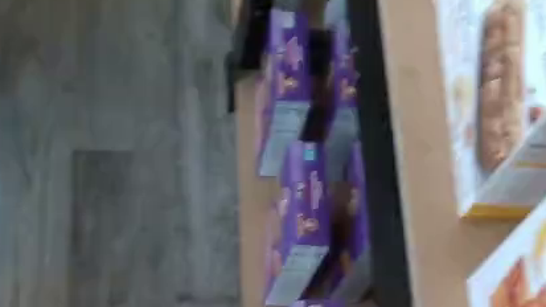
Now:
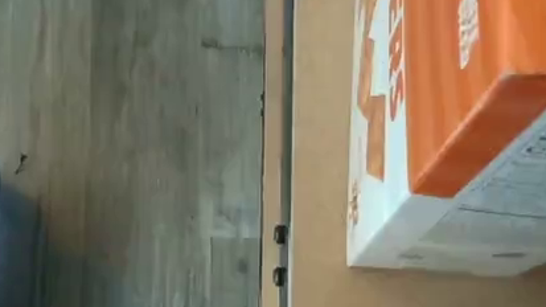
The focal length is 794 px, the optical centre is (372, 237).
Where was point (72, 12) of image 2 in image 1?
[46, 276]
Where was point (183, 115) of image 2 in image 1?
out of view
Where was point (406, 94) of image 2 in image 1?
out of view
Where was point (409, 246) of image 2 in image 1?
out of view
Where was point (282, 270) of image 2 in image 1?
out of view
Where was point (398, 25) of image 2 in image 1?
out of view
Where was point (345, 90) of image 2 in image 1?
out of view
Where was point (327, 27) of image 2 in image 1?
out of view
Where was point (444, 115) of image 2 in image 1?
out of view
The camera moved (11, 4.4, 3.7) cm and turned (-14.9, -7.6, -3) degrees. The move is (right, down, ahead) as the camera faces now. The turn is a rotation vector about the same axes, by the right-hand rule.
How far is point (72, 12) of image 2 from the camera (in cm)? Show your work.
In image 1: (46, 276)
Lens distortion: small
Corrected for the turn = (46, 276) rotated by (14.9, 7.6, 3) degrees = (162, 55)
Disparity in x = 162 - 72 = 90 px
Pixels from centre = 162 - 372 = -210 px
Depth = (focal length * move right - pixels from centre * move ahead) / disparity = (794 * 11 - (-210) * 3.7) / 90 = (8734 - (-777)) / 90 = 9511 / 90 = 105.7 cm
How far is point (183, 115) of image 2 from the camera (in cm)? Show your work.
In image 1: out of view, so can't triangulate
Estimated depth ~ 105.6 cm
